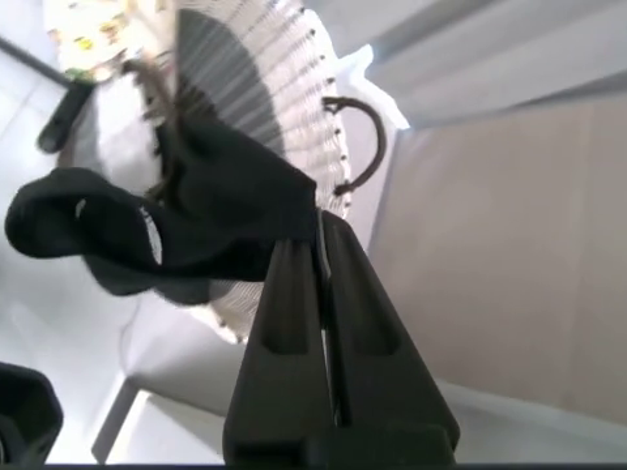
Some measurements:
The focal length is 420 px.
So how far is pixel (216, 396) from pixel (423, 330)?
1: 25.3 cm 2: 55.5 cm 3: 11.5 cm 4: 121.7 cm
2
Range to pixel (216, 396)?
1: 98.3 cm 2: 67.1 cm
1
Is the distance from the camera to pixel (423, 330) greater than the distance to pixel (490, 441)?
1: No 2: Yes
2
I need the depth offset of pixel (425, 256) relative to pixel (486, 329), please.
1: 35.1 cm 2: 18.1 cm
2
